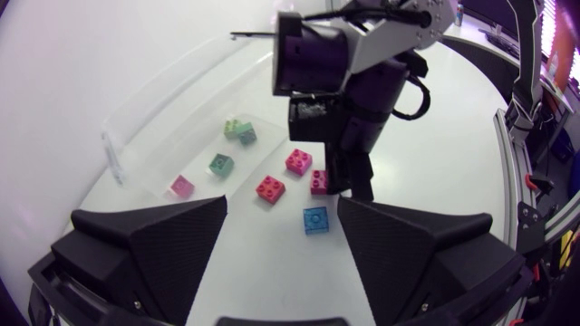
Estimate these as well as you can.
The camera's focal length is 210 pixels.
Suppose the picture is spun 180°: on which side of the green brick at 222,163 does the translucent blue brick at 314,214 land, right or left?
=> Left
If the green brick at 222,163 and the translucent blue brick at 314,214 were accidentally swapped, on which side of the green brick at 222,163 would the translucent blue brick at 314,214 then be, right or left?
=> Left
